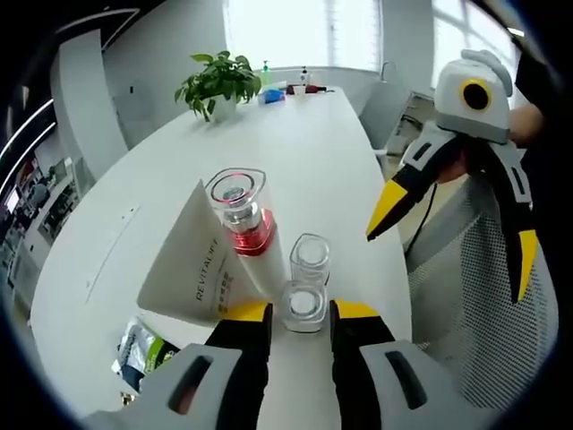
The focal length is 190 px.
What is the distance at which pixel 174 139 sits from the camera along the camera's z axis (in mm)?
686

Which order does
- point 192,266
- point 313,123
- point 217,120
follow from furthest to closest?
point 217,120 → point 313,123 → point 192,266

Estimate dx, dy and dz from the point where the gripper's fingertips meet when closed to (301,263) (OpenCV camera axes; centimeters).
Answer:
(1.0, -1.8, 0.1)

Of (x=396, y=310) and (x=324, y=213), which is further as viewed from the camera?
(x=324, y=213)

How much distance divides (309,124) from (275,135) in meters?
0.151

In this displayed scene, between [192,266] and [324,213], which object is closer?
[192,266]

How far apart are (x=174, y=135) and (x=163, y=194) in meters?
0.525

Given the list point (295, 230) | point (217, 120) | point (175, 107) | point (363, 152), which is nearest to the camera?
point (295, 230)

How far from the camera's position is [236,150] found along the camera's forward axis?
505mm

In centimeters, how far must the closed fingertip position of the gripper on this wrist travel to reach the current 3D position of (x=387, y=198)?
9.9

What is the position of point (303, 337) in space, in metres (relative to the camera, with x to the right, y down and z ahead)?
(0.015, 0.141, 0.186)

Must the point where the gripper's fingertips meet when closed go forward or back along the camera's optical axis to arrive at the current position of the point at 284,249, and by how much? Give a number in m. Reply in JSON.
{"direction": "forward", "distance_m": 0.149}

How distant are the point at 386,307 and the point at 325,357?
0.325 ft

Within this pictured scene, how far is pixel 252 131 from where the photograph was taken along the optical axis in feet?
1.992

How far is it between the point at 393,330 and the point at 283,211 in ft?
0.826

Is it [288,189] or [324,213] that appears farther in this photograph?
[288,189]

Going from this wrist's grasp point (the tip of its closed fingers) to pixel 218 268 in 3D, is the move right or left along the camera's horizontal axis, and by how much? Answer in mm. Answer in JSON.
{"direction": "left", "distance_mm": 33}

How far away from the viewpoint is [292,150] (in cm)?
48.0

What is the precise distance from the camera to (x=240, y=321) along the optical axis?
8.7 centimetres

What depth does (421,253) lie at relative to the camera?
0.226 metres

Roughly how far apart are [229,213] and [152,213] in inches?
14.40

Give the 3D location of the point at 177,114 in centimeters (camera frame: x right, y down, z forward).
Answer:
(-162.7, -145.3, 209.7)

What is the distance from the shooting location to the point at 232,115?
77.0 cm

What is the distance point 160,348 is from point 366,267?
31.0 cm

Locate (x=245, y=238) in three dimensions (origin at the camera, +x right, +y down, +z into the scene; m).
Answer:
(-0.030, 0.016, 0.124)

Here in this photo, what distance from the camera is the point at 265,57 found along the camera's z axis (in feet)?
5.296

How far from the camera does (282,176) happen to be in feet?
1.312
